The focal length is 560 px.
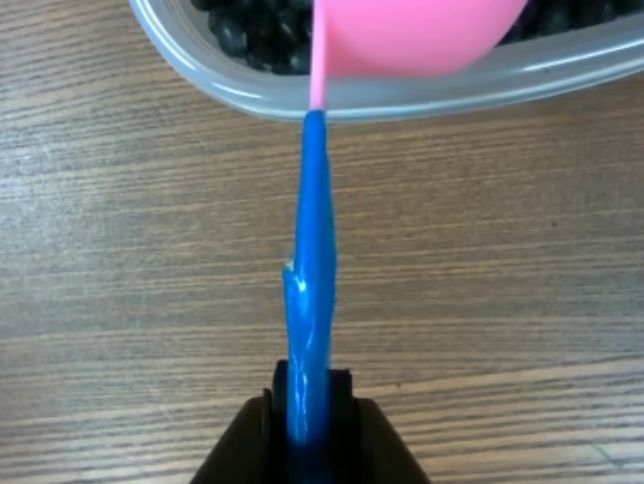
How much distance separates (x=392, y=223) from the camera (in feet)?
0.667

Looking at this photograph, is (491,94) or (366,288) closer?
(491,94)

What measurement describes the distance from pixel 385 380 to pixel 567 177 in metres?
0.100

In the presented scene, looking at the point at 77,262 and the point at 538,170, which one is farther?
the point at 77,262

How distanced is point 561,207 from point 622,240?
2.5cm

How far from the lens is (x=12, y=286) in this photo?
0.723 feet

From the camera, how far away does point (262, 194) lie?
8.10 inches

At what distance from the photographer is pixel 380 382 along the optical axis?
0.701ft

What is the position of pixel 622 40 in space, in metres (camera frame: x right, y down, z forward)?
(0.067, -0.045, 0.122)

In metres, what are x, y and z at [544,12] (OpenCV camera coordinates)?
(0.060, -0.062, 0.147)

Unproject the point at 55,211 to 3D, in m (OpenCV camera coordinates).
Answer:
(-0.104, -0.012, 0.214)

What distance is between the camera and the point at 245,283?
212 millimetres

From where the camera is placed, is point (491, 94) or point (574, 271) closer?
point (491, 94)

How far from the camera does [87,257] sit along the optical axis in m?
0.216

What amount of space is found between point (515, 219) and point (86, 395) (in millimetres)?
182

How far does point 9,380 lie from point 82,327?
41 mm

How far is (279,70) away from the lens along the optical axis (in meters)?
0.152

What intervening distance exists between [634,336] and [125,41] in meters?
0.215

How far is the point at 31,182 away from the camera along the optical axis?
21.3cm

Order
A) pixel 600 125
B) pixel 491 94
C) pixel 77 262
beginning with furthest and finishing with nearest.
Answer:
pixel 77 262
pixel 600 125
pixel 491 94

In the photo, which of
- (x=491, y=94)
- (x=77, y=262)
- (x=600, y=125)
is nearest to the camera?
(x=491, y=94)

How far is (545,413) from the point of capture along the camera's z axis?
0.210 metres
